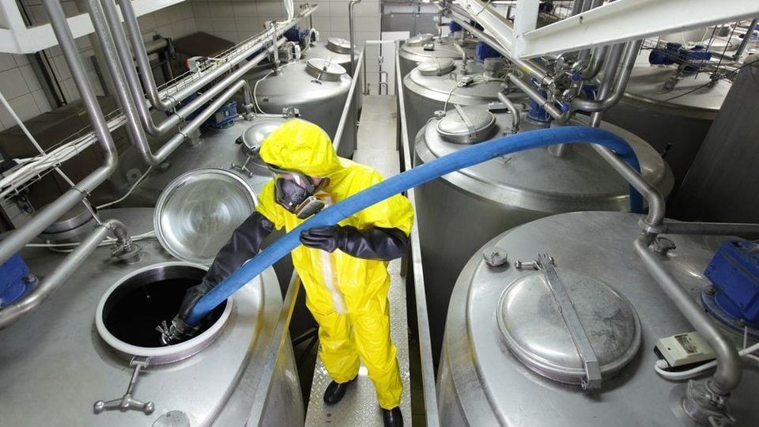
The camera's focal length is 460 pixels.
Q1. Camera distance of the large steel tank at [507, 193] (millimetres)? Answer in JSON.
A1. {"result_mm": 2393}

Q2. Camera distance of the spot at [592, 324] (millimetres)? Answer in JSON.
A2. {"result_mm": 1543}

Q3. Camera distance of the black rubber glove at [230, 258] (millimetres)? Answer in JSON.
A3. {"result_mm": 2028}

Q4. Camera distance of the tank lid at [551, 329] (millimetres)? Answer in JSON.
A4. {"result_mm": 1549}

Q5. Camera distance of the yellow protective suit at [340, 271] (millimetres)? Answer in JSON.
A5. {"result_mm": 2123}

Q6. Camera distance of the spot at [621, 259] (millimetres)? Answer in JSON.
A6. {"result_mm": 1900}

